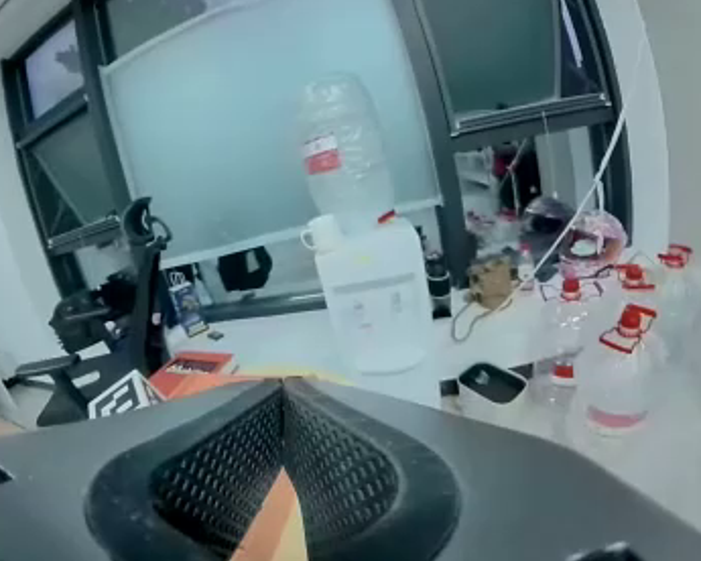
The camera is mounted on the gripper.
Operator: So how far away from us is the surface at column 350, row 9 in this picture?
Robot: 1.080 m
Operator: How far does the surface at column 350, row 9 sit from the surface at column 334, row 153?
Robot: 0.919 m
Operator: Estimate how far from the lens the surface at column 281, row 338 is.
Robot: 1.438 m
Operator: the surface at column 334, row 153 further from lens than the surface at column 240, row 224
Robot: No
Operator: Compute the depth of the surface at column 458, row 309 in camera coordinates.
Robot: 1.312 m
